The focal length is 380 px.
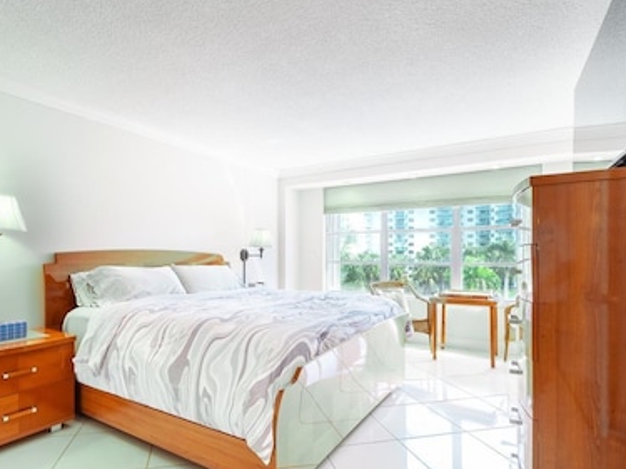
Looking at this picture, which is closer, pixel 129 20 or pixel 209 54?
pixel 129 20

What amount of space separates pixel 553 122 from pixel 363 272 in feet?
9.48

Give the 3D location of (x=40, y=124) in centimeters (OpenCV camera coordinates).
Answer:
(-207, -82, 281)

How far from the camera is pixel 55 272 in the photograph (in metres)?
2.73

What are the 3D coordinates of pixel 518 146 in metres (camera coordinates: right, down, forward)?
(2.04, -0.86, 4.20)

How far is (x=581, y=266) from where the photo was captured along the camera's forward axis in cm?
139

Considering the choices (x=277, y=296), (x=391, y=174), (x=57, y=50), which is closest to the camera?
(x=57, y=50)

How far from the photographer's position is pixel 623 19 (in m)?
1.66

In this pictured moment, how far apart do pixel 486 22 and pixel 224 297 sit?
235 centimetres

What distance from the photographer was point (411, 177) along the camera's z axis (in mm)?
5212

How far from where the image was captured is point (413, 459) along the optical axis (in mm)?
2047

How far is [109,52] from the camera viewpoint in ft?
7.69

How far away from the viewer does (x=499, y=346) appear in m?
4.49

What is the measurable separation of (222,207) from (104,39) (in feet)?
8.44

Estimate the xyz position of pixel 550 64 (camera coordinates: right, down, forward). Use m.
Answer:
(1.50, -1.08, 2.74)

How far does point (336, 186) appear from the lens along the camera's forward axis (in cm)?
580

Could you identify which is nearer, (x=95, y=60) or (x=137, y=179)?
(x=95, y=60)

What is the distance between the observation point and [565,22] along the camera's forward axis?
2.28 metres

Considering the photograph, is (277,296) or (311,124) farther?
(311,124)

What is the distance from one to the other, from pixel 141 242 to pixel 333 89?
2185 millimetres

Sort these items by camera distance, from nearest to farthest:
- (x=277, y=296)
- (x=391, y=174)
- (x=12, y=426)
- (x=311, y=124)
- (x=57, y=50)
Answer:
(x=12, y=426) < (x=57, y=50) < (x=277, y=296) < (x=311, y=124) < (x=391, y=174)

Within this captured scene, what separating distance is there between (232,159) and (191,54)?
2.43m

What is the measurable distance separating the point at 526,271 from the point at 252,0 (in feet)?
5.76
